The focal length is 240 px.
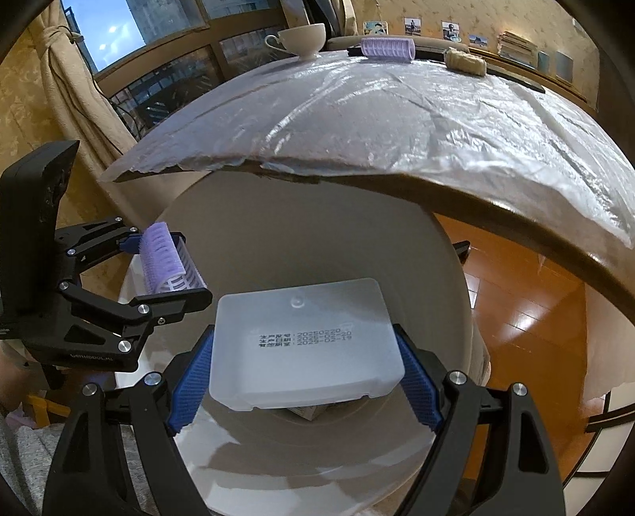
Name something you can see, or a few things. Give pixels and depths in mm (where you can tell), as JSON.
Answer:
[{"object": "shiny brown wood floor", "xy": [527, 302]}, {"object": "window", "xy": [110, 27]}, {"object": "translucent white plastic box", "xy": [305, 349], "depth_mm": 98}]

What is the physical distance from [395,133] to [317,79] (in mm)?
164

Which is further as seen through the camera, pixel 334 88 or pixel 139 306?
pixel 334 88

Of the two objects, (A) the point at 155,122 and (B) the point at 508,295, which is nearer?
(B) the point at 508,295

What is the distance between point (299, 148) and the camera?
117mm

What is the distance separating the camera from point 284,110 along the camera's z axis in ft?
0.519

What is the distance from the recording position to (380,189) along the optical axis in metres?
0.099

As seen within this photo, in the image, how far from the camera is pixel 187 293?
5.05 inches

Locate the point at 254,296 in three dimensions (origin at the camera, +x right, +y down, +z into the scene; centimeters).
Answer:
(-2.6, 1.5, 11.9)

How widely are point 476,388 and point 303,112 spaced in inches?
7.17

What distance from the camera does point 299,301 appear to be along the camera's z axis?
0.377 ft

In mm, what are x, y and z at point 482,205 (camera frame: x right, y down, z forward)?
(69, -24, 75)

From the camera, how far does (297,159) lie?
0.371 ft

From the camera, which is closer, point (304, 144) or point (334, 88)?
point (304, 144)

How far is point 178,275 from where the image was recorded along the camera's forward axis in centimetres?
13.2

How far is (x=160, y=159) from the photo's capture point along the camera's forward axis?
17.7cm

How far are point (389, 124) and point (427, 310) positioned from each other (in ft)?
0.337

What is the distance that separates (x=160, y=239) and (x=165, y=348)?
10.4 cm
